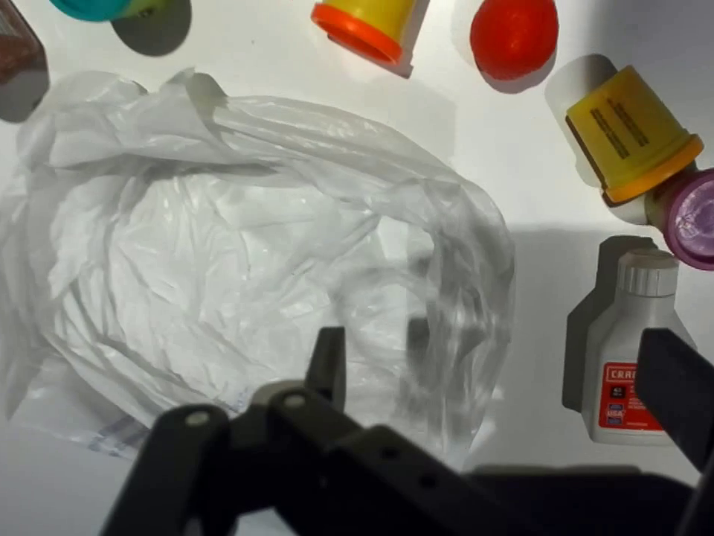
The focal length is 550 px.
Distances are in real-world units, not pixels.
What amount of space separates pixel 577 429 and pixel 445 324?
12.3 cm

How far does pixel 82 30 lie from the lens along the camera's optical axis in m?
0.34

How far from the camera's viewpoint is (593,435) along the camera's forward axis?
0.32 metres

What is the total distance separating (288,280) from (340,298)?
0.04 m

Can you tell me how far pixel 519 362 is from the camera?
0.36 metres

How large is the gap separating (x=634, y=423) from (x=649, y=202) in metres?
0.13

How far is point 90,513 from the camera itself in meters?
0.49

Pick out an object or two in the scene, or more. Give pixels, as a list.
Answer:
- red-labelled bottle (626,357)

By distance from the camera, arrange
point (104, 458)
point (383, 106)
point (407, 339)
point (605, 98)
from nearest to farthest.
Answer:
point (605, 98) → point (383, 106) → point (407, 339) → point (104, 458)

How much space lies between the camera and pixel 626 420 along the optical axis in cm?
31.3

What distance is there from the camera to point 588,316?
13.48 inches

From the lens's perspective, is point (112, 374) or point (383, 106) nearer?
point (383, 106)

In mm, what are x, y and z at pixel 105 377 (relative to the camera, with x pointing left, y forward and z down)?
(164, 369, 72)

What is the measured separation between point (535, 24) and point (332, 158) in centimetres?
13.6

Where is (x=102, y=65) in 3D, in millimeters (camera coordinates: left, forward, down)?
(156, 346, -125)

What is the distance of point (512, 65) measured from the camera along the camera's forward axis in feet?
0.87

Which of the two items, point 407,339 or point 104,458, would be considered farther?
point 104,458

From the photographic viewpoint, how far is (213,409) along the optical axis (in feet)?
0.37
